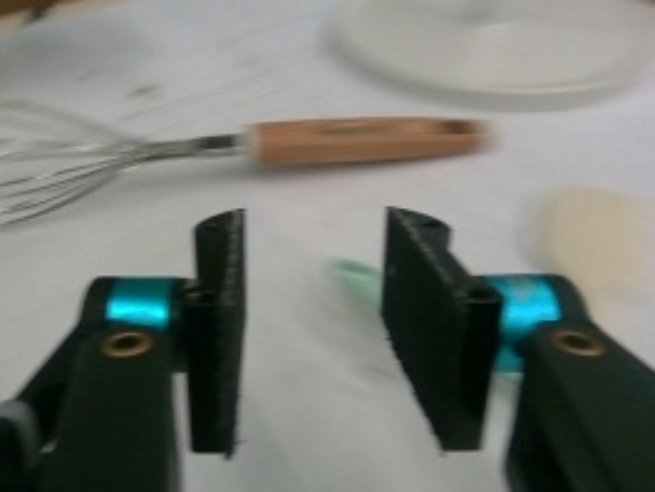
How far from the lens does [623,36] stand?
0.35 metres

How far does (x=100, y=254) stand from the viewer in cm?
22.0

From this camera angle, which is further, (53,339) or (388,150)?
(388,150)

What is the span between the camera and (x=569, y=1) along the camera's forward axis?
15.64 inches

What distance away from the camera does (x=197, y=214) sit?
24.1 cm

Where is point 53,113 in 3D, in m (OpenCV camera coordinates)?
(-0.166, -0.081, 0.307)

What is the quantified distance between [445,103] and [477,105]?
17 millimetres

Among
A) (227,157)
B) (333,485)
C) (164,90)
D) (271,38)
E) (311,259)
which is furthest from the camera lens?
(271,38)

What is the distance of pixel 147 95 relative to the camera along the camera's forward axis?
0.32m

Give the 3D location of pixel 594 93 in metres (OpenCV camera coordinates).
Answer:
(0.143, -0.083, 0.308)

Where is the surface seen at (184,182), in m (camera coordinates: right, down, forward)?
(-0.070, -0.031, 0.258)

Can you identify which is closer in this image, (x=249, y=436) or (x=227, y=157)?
(x=249, y=436)

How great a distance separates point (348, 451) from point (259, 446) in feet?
0.09

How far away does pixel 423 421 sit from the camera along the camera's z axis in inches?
6.72

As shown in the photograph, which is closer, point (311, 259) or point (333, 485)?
point (333, 485)

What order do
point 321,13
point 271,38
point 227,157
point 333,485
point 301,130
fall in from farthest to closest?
point 321,13, point 271,38, point 227,157, point 301,130, point 333,485

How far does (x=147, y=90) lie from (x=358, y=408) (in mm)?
248

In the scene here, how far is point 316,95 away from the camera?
1.055ft

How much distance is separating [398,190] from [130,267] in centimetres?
12.5

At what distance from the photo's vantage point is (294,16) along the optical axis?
41.4 centimetres

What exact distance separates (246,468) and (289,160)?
142mm

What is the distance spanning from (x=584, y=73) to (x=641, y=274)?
0.15m

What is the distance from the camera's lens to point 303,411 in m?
0.17
